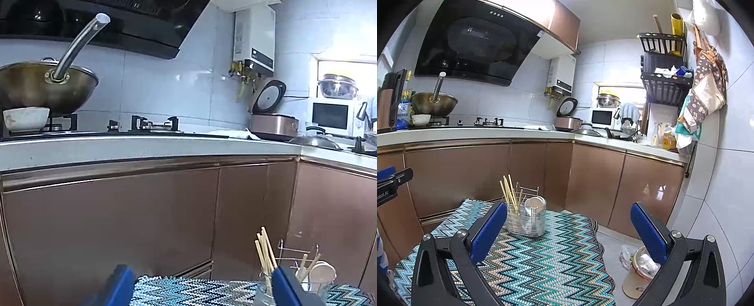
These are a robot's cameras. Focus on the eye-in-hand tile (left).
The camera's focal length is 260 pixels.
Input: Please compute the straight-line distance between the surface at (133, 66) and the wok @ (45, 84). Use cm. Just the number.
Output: 66.4
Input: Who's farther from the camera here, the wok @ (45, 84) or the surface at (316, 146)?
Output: surface at (316, 146)
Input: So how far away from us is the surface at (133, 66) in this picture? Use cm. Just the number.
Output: 113.6
